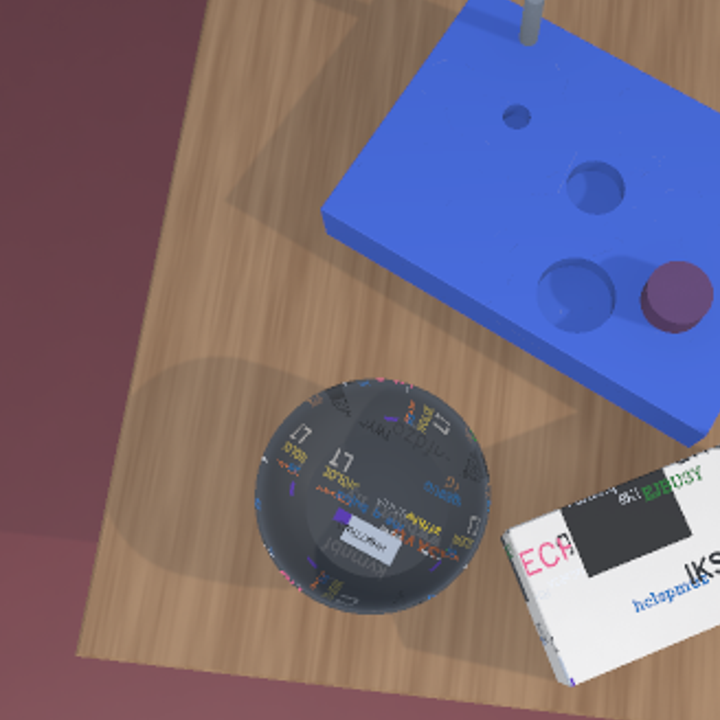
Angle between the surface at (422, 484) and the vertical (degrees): 90
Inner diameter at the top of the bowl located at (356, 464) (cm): 10.0
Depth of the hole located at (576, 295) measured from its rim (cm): 1.1
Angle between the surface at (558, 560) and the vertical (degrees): 90
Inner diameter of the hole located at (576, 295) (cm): 3.8
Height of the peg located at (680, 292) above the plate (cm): 1.5
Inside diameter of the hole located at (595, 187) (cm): 2.9
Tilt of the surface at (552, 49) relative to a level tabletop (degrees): 0
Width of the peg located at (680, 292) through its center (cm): 3.1
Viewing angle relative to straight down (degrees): 16
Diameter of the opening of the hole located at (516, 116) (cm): 1.4
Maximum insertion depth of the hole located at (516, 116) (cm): 1.1
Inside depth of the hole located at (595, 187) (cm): 1.1
